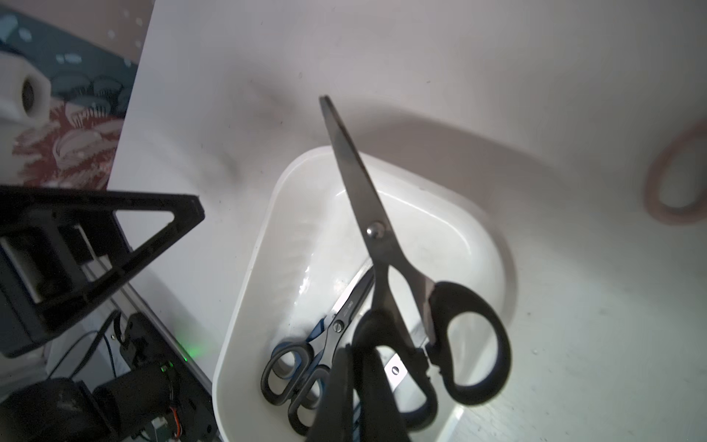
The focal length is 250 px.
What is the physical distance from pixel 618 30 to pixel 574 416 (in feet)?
0.754

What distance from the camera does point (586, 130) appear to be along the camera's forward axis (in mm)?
158

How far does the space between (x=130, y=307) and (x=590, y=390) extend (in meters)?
0.487

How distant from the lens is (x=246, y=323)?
20.1 cm

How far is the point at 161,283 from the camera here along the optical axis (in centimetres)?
32.3

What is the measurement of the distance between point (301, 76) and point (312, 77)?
0.013 metres

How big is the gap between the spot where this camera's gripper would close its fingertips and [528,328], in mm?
142

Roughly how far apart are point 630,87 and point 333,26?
0.718ft

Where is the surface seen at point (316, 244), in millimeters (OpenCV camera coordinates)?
(-33, 21, 232)

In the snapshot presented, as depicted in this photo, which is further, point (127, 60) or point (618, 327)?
point (127, 60)

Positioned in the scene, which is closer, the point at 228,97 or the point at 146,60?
the point at 228,97

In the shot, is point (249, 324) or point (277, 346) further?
point (277, 346)

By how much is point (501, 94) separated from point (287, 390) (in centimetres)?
29.0

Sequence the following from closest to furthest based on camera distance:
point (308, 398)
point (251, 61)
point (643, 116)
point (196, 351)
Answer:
1. point (643, 116)
2. point (308, 398)
3. point (251, 61)
4. point (196, 351)

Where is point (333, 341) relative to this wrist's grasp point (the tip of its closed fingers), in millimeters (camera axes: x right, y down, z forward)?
(-17, 48, 121)

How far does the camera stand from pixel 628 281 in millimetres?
151

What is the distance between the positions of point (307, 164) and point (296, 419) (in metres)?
0.218

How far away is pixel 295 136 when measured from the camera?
240 millimetres

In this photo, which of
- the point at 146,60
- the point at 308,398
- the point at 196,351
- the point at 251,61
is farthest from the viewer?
the point at 146,60

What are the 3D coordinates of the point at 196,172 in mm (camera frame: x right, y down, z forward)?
(-187, -54, 297)

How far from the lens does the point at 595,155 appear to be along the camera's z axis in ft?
0.514

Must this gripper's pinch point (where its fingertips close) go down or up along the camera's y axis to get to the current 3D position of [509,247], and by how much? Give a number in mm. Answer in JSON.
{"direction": "up", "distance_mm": 33}

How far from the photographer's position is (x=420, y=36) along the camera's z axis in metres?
0.196

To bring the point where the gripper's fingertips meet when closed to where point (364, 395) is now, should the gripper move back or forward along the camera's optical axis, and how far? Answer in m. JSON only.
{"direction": "back", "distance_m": 0.025}

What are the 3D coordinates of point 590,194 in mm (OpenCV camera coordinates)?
(152, -15, 157)

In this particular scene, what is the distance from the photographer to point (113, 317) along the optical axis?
1.109 ft

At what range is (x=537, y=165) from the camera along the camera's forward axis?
0.168 meters
